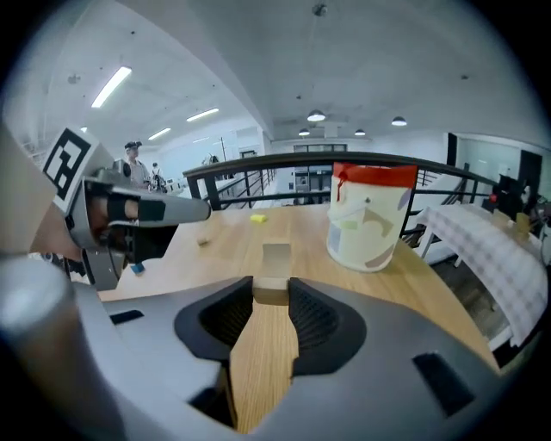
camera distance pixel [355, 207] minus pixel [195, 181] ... -58.4 centimetres
